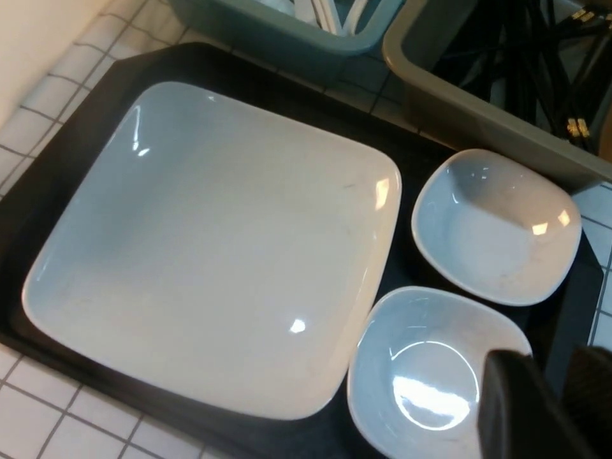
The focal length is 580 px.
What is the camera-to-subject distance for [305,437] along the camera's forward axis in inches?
15.62

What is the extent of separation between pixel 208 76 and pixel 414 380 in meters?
0.313

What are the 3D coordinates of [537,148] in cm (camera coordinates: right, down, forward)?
(17.4, -6.1, 42.9)

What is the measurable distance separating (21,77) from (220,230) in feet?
0.669

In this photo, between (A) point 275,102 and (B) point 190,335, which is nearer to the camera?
(B) point 190,335

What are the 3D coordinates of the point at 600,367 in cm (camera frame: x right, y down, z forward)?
(5.1, 2.4, 9.8)

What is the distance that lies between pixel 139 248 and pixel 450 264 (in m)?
0.240

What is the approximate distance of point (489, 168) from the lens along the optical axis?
1.577 feet

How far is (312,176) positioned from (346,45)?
0.107m

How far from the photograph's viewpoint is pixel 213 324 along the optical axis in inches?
16.70

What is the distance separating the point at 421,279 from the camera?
1.487 feet

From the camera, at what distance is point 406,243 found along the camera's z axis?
1.527 feet

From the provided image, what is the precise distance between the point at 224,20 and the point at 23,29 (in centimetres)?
15.2

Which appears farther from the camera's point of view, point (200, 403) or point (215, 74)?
point (215, 74)

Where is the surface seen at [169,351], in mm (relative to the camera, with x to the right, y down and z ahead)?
(-96, 86, 413)

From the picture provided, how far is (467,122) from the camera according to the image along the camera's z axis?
46.4 centimetres

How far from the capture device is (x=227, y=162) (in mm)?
484

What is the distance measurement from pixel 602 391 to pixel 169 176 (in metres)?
0.415

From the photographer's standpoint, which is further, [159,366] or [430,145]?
[430,145]

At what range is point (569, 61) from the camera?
1.887ft

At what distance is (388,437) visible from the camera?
15.36 inches
